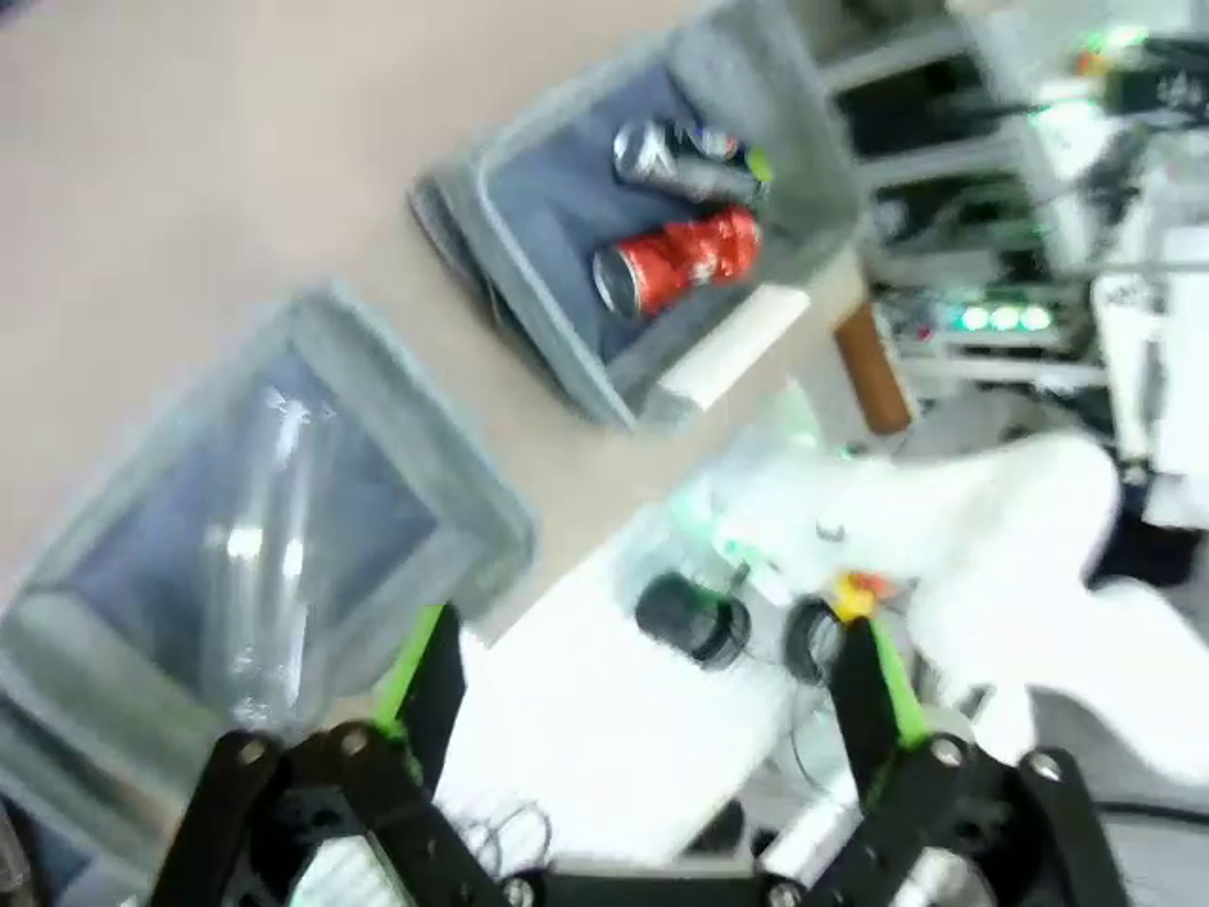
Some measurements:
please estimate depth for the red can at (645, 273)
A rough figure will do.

45 centimetres.

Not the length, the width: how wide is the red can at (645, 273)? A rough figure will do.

5 centimetres.

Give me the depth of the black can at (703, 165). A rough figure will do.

47 centimetres.

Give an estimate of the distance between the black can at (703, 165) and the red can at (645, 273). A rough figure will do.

10 centimetres.

